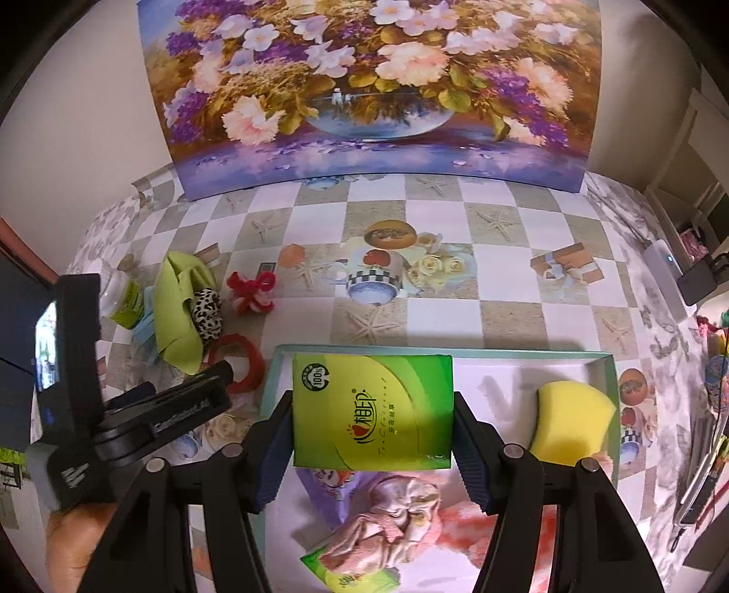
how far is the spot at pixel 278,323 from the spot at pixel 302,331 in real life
2.6 cm.
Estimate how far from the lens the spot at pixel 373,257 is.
26.5 cm.
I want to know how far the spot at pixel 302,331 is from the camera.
24.5 cm.
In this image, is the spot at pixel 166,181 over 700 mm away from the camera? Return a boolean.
False
